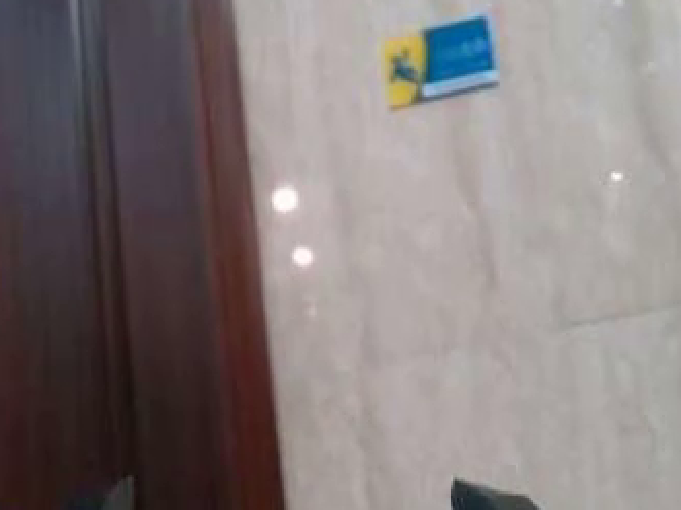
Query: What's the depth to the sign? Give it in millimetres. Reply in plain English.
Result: It's roughly 751 mm from the lens.
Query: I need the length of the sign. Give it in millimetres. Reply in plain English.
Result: 123 mm or so.
